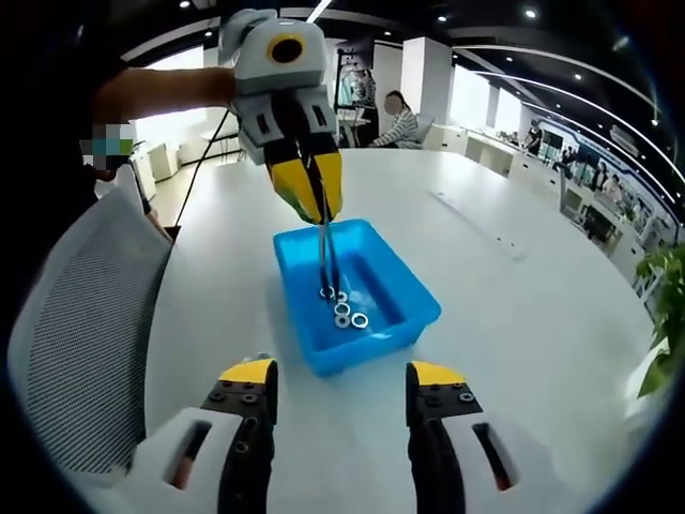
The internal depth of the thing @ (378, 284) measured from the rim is 2.0 in.
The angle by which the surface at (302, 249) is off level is 84°.
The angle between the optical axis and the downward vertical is 51°.
